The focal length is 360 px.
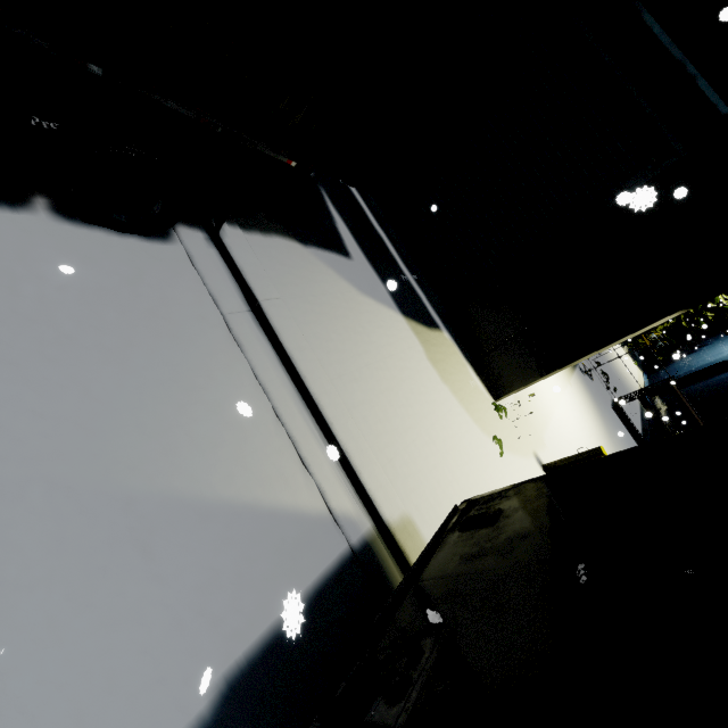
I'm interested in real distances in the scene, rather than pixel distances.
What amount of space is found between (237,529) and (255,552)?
0.87 feet

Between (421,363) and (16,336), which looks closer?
(16,336)

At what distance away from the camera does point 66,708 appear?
2.18 metres

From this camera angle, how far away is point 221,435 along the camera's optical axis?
3.62 m

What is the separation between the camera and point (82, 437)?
9.45ft

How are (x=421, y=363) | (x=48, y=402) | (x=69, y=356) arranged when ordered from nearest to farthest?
(x=48, y=402) → (x=69, y=356) → (x=421, y=363)

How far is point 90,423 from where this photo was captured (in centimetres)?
296

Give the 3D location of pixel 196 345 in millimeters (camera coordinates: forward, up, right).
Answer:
(3936, 203, -1814)

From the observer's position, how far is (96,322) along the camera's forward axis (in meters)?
3.36

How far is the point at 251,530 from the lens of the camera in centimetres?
337

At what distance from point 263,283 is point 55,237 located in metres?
2.05

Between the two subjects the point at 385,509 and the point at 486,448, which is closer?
the point at 385,509

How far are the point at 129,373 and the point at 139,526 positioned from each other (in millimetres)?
1341

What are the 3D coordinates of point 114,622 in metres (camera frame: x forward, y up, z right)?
(2.50, -1.77, -1.71)

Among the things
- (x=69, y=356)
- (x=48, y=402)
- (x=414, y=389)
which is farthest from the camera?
(x=414, y=389)

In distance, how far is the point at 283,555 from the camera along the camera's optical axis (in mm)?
3447

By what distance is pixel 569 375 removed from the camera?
12844mm

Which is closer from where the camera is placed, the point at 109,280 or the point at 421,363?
the point at 109,280

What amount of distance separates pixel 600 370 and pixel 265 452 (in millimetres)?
17086

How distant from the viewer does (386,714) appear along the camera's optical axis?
66.8 inches

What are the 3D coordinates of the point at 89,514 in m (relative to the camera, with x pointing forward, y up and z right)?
(2.68, -1.11, -2.02)

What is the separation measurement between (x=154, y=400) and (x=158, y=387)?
155 mm

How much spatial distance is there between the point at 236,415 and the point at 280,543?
1340 millimetres
